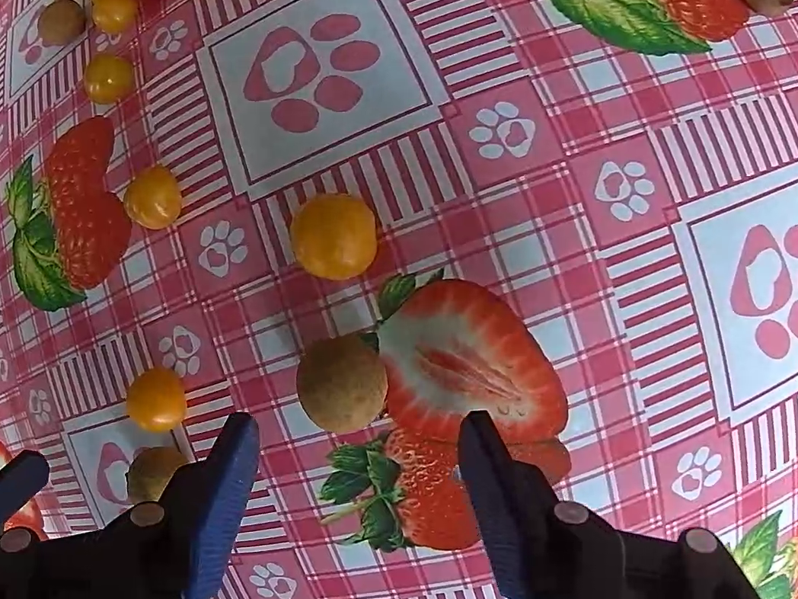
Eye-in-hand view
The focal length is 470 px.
In pixel coordinates with the origin at the top-left and y increasing downward, which has the smaller y value: the brown longan near <343, 384> or the yellow tomato near <333, 235>? -> the yellow tomato
In a NumPy image array indexed as img[row, col] with row 0 at the top, is the row index of the brown longan near <343, 384> smaller than that of the yellow tomato near <333, 235>? -> no
